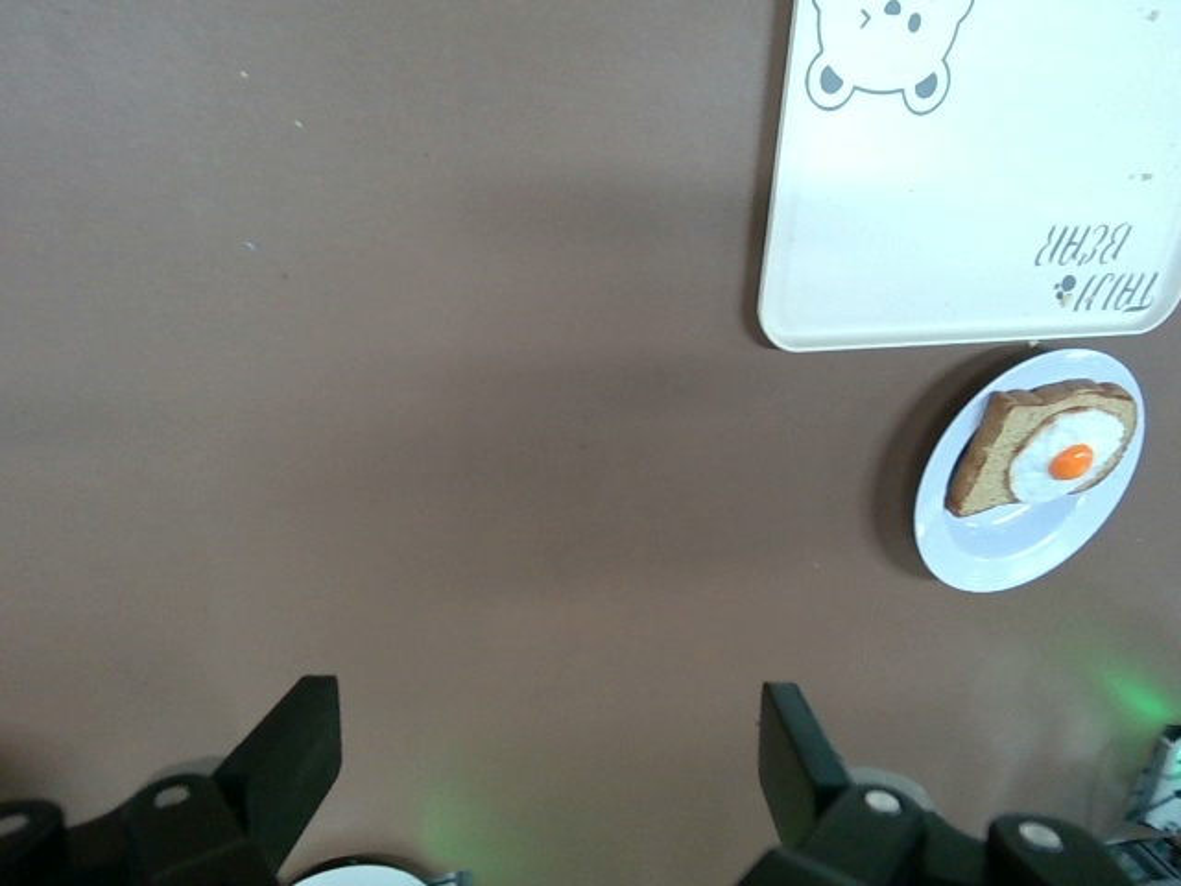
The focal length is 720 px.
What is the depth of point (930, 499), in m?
0.564
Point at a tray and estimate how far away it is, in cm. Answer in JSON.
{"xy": [978, 185], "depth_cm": 49.6}
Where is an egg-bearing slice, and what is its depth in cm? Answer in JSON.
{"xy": [1067, 451], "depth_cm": 55.6}
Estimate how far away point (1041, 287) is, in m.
0.546
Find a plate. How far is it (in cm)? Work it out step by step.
Position in the image: (999, 549)
Edge pixels: (930, 568), (1129, 370)
Apparent size = sqrt((1129 - 930)**2 + (568 - 370)**2) = 281 px
Actual size ~ 21.9 cm
Distance from the camera = focal length * actual size / apparent size = 720 * 21.9 / 281 = 56.1 cm
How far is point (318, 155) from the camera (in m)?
0.385
